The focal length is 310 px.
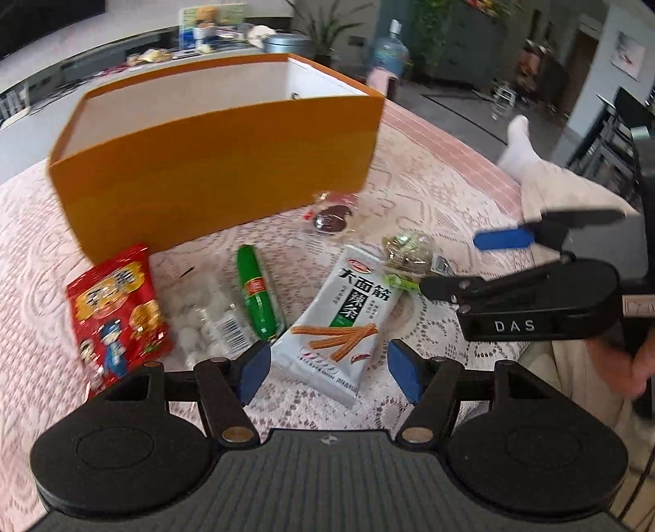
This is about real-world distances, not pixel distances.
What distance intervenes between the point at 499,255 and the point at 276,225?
0.240 meters

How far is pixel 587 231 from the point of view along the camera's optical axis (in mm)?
143

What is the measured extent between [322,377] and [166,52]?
1.857 metres

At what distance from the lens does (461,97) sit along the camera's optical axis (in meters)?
2.351

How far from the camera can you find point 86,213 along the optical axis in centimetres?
17.2

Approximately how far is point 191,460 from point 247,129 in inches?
8.53

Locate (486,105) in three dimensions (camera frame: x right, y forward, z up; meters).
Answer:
(1.561, 2.409, 1.672)

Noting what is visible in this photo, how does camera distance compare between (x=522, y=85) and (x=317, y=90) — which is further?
(x=522, y=85)

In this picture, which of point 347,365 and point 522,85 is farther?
point 522,85

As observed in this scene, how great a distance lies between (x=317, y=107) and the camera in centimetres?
22.2

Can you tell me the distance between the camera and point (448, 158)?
436mm

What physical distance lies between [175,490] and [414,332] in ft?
0.677

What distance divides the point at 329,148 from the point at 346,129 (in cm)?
2.4

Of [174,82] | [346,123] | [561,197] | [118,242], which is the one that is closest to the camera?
[118,242]

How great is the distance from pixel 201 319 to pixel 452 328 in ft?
0.618

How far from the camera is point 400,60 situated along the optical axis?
6.266ft

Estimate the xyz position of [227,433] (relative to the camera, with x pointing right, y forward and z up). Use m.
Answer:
(-0.023, 0.061, -0.037)

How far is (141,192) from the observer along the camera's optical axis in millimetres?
192

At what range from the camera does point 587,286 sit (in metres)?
0.101

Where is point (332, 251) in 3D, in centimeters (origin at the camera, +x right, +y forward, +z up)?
(0.3, 26.9, 2.0)

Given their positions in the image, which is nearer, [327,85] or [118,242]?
[118,242]

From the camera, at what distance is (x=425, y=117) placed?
1.682 m

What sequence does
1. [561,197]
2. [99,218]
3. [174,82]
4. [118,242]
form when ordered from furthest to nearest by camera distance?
1. [561,197]
2. [174,82]
3. [118,242]
4. [99,218]
